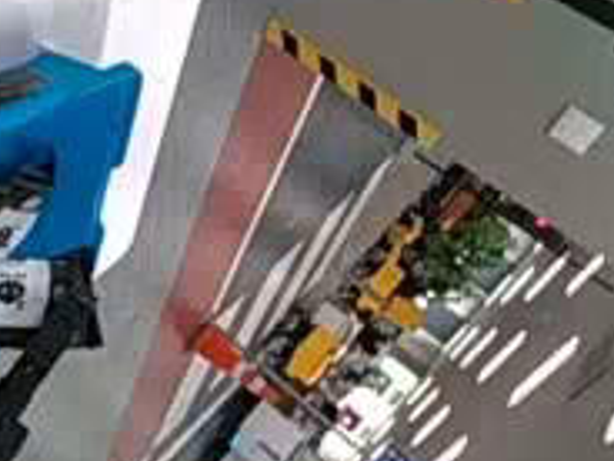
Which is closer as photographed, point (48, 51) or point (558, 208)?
point (48, 51)

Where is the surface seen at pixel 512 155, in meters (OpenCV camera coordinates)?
(0.692, -0.264, 2.600)

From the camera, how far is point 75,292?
0.577 meters

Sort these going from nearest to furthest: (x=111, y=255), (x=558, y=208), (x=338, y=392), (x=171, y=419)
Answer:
(x=111, y=255) → (x=558, y=208) → (x=171, y=419) → (x=338, y=392)

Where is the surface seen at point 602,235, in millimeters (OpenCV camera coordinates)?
(969, 11, 2575)

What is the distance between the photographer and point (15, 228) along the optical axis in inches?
23.64

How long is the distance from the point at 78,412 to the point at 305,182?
2102 millimetres

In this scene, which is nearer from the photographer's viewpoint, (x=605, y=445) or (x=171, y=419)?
(x=605, y=445)

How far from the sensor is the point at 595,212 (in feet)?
8.367

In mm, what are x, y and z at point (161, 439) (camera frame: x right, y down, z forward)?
(-1321, 1877, 6491)

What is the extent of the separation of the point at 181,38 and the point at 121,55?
0.098m

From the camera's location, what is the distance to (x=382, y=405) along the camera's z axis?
358.85 inches

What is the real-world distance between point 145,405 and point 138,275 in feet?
6.932

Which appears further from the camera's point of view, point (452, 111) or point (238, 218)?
point (238, 218)

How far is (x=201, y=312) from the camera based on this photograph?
16.244ft

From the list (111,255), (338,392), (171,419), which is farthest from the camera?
(338,392)

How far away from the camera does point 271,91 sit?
3.427 meters

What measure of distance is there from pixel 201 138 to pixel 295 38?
0.601 m

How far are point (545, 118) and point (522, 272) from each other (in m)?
8.018

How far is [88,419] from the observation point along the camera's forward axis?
4.329 metres

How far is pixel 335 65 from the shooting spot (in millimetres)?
2778

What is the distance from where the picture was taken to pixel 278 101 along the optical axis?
142.09 inches

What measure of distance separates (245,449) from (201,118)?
18.875 ft
